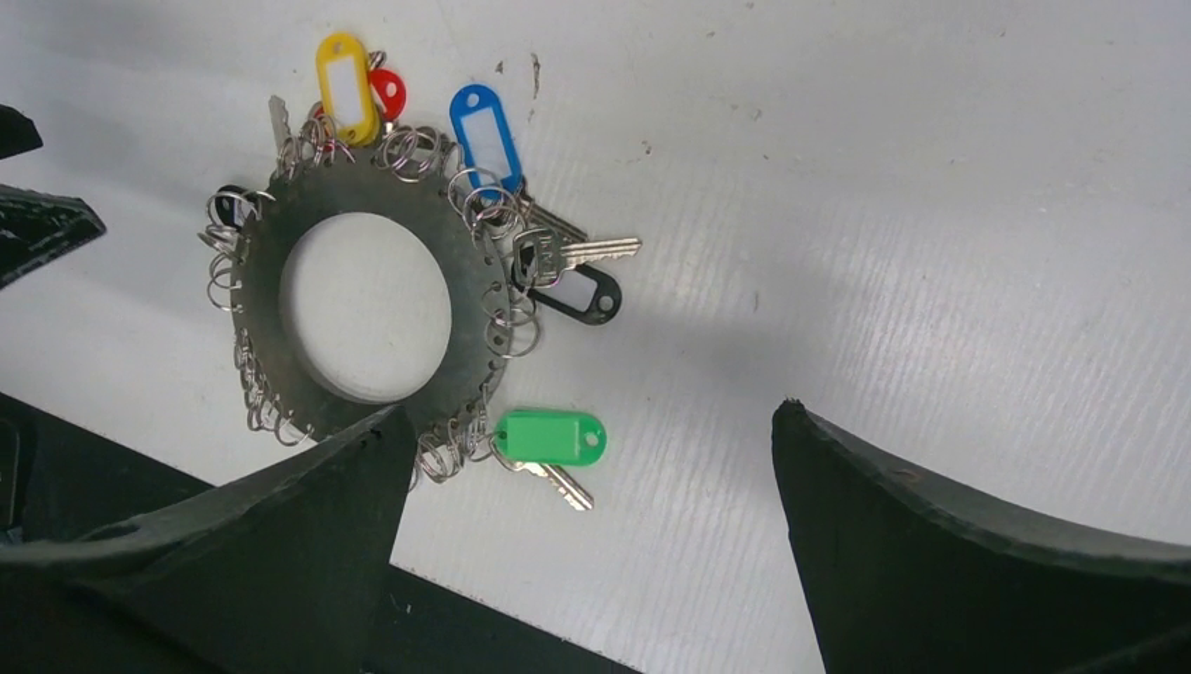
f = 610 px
A person stands opposite the camera, facing it. Is 'reach right from the green tag at pixel column 544, row 435' the right advice for getting the yellow tag at pixel column 340, row 59? yes
If pixels are streamed from the bottom row upward, does the yellow tag at pixel column 340, row 59 arrive after the green tag at pixel column 544, row 435? yes
To line the green tag at pixel column 544, row 435 up horizontally with the yellow tag at pixel column 340, row 59 in the image, which way should it slide, right or left? left
